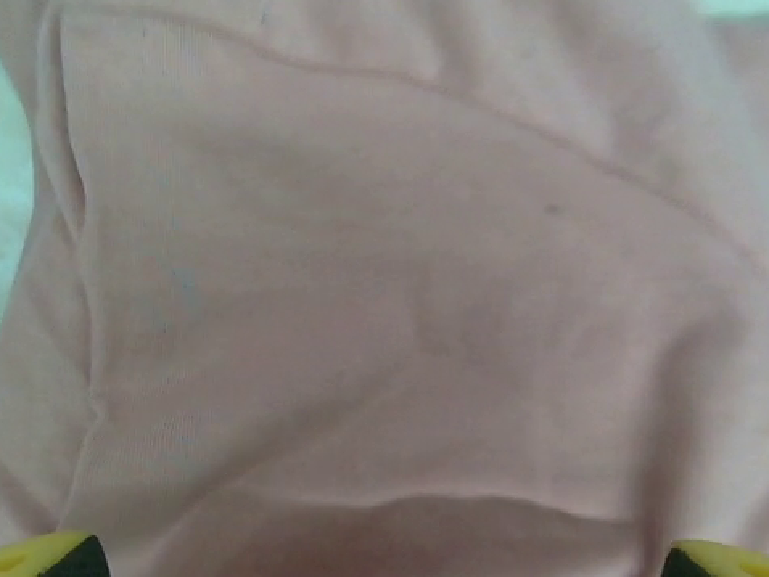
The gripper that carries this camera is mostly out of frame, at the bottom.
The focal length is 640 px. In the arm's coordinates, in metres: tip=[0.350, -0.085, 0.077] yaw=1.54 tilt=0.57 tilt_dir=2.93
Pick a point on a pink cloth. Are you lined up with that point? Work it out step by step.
Pink cloth: at (460, 277)
Where the gripper would land: (351, 503)
Offset right in the picture ≈ 0.028 m
Offset up in the picture ≈ 0.058 m
Picture right, in the arm's axes = (cos(yaw), sin(yaw)) = (cos(1.54), sin(1.54)) = (0.031, 1.000)
Picture up, in the arm's axes = (-sin(yaw), cos(yaw)) = (-1.000, 0.031)
Move = offset right · picture right + offset up · picture up = 0.028 · (0.031, 1.000) + 0.058 · (-1.000, 0.031) = (-0.057, 0.030) m
Target = tip + move = (0.350, -0.085) + (-0.057, 0.030) = (0.293, -0.055) m
Distance to move = √((-0.057)² + 0.030²) = 0.064 m
Lined up (within 0.02 m)? 0.064 ≥ 0.02, so no
